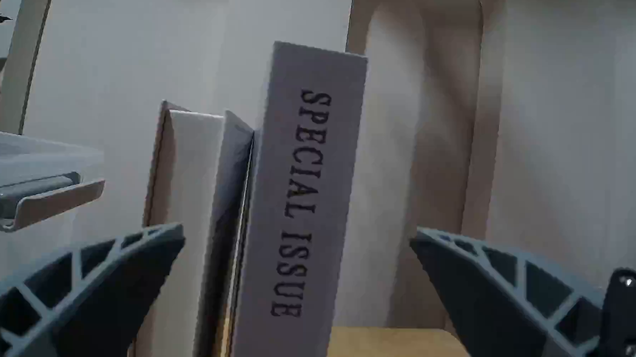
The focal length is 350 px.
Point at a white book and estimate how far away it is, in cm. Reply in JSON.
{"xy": [314, 100], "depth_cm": 14.2}
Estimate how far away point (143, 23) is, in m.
1.44
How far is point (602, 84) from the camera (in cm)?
170.9
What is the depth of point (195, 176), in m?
0.15
